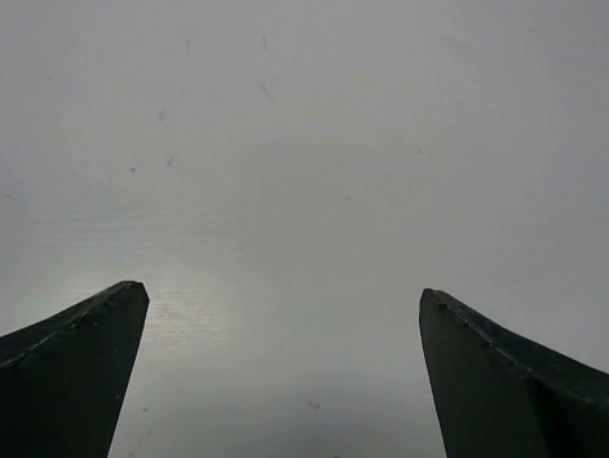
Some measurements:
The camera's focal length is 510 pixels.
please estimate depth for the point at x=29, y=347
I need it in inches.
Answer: I'd say 3.6 in.
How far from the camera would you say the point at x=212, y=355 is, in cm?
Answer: About 35.9 cm from the camera.
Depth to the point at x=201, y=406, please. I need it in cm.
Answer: It's about 34.9 cm away.
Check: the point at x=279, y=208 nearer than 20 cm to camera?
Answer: No
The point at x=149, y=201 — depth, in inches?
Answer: Depth: 14.9 in.
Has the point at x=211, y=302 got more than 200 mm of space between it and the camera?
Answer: Yes
